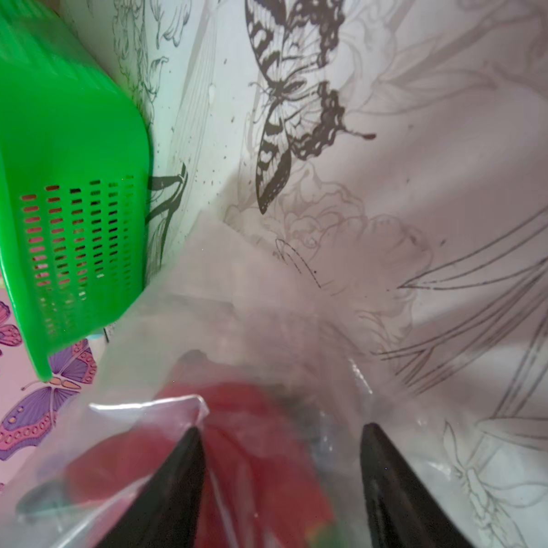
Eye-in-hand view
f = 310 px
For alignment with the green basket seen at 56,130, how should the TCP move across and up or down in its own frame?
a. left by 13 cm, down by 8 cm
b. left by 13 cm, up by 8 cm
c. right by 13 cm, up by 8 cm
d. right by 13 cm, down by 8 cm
b
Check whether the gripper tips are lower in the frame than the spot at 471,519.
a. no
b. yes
a
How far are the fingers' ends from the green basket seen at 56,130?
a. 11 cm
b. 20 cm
b
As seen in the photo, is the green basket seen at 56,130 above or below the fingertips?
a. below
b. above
b
